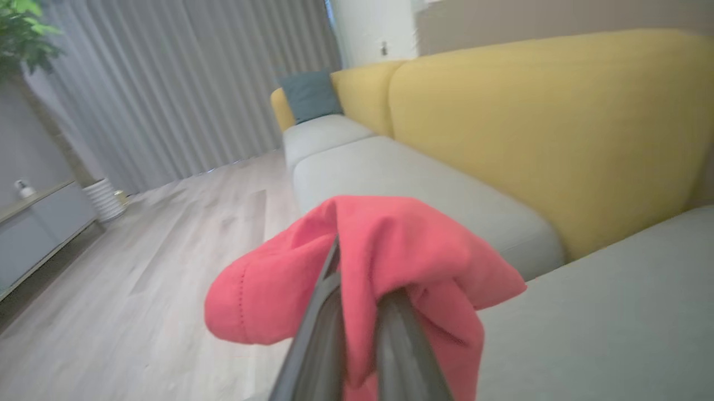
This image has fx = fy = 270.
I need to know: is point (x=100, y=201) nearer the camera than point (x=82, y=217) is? No
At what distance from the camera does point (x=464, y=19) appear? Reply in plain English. 1.153 metres, roughly.
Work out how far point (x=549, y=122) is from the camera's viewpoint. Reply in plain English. 0.587 metres, roughly.
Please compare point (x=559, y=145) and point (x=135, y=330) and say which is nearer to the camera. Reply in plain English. Point (x=559, y=145) is closer to the camera.
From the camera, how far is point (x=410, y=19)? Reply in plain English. I'd say 1.562 metres.
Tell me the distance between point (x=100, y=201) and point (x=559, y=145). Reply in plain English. Roughly 3.334 metres in a straight line.
